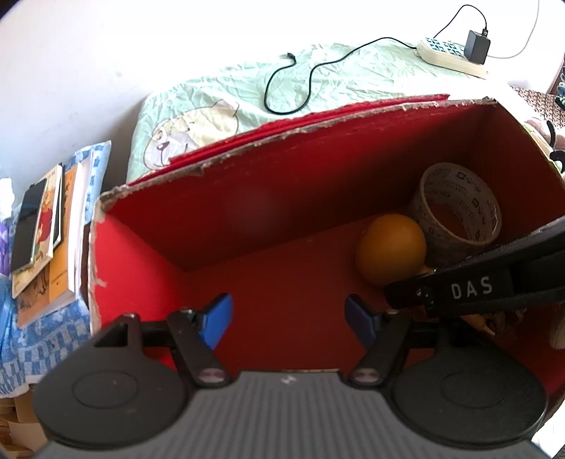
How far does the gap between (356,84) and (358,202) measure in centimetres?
26.0

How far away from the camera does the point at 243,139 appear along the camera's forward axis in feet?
0.432

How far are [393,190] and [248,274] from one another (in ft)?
0.491

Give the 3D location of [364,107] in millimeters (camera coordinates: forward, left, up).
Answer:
(135, -42, 75)

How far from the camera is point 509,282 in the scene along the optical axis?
0.065 m

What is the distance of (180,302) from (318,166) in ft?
0.503

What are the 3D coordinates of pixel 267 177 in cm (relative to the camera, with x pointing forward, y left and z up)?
(15.6, 1.4, 3.6)

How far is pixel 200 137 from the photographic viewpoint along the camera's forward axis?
12.96 inches

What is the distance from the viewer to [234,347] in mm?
204

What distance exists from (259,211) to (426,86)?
38.9 centimetres

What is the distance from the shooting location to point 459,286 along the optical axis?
0.091m

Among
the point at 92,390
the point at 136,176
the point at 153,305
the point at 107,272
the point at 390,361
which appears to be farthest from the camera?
the point at 136,176

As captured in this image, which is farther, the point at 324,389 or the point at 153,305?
the point at 153,305

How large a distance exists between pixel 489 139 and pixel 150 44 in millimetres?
532

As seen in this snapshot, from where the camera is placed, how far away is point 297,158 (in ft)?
0.492

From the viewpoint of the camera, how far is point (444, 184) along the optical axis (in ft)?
0.728

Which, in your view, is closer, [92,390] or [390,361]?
[92,390]

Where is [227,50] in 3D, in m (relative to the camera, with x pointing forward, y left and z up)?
(0.405, 0.123, 0.360)

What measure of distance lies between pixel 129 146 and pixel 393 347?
63.6cm

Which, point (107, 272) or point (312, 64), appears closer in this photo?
point (107, 272)

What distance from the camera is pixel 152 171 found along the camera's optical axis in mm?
312

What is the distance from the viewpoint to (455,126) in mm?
162

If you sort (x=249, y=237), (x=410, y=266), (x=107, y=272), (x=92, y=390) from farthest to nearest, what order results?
(x=249, y=237)
(x=410, y=266)
(x=107, y=272)
(x=92, y=390)
